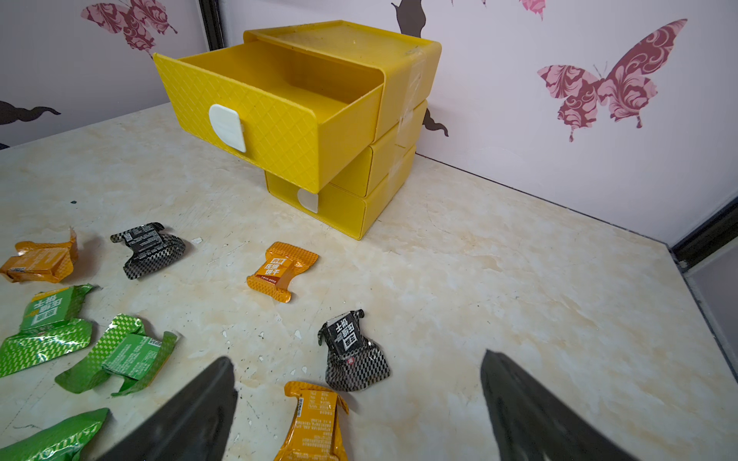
Prompt: With a tolerance of 2 inches, is the gripper pointed at the empty top drawer at (351, 120)?
Response: no

Prompt: How far forward must the end effector still travel before its fingertips come level with the empty top drawer at (351, 120)? In inches, please. Just the number.
Response: 6.9

